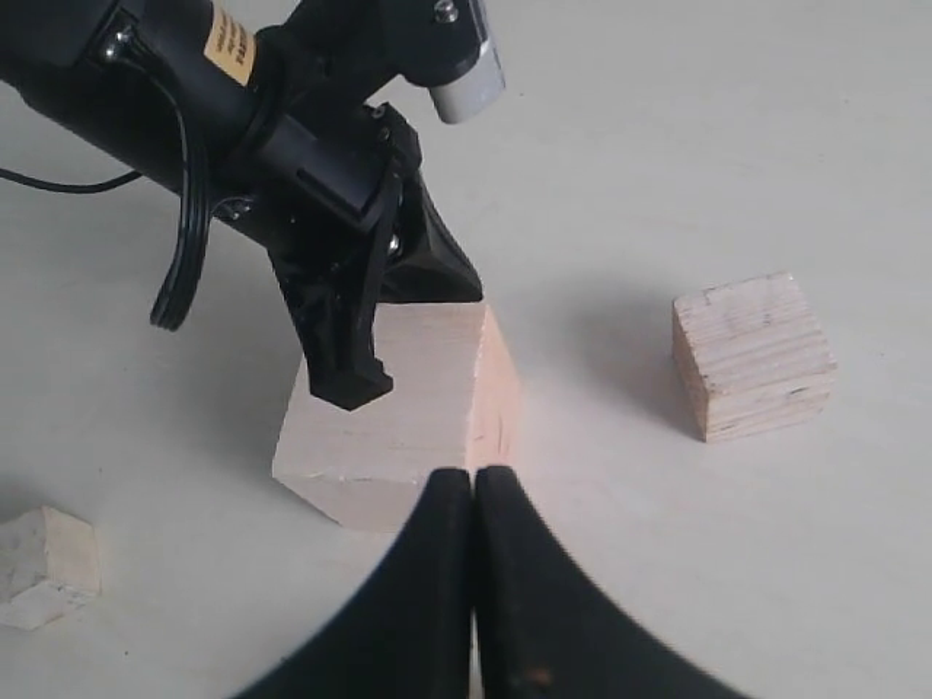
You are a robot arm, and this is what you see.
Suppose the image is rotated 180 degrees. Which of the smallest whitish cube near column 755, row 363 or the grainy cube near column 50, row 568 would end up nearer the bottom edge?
the smallest whitish cube
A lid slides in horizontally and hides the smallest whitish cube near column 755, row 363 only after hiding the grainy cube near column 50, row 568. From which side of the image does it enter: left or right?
left
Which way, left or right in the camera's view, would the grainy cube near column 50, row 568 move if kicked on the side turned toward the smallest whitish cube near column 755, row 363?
left
